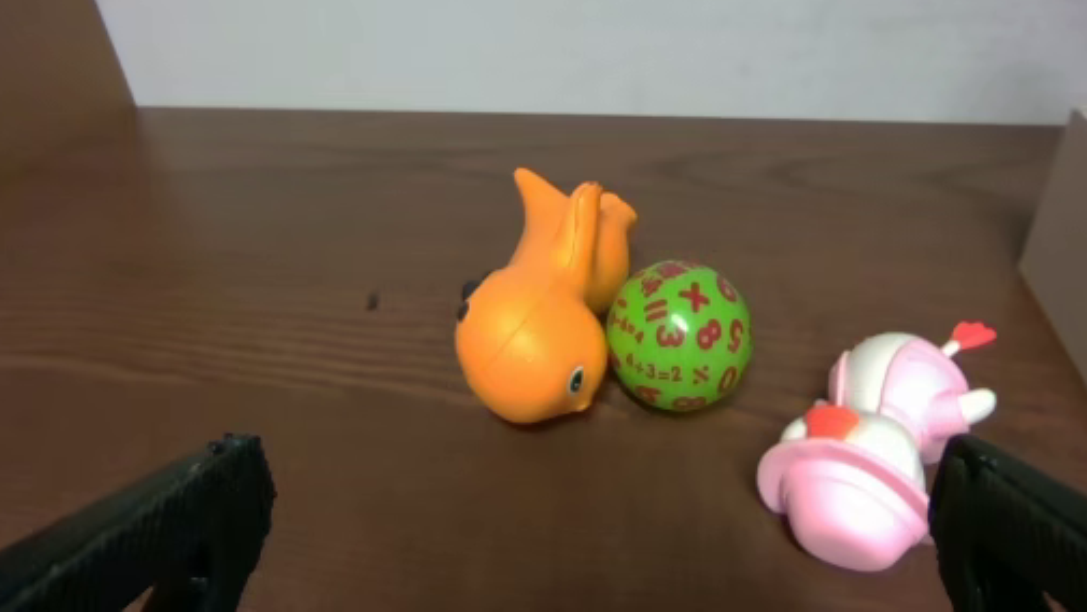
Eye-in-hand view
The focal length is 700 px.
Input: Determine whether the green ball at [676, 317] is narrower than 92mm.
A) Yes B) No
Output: A
